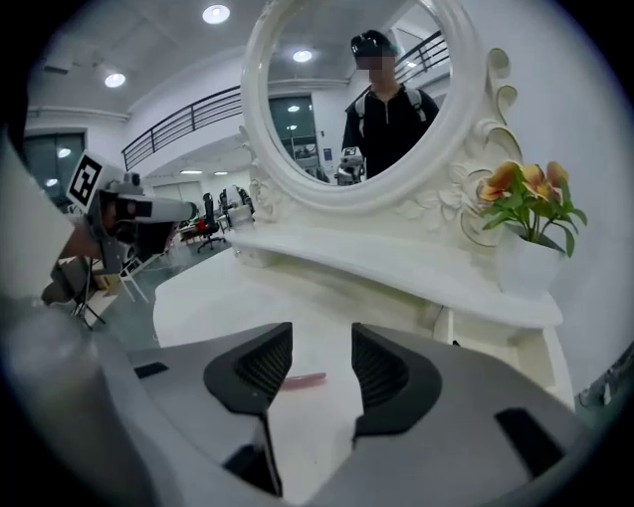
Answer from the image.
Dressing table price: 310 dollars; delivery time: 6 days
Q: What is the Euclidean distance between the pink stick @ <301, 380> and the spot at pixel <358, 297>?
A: 172 mm.
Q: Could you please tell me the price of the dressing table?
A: The dressing table costs 310 dollars.
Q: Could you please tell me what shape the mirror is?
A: Rounded, like an oval
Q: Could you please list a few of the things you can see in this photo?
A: Mirror, potted flowers, white table, gripper, chairs
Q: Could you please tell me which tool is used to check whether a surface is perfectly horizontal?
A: A spirit level
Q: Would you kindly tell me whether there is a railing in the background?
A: Yes, there is a dark railing along the upper level.
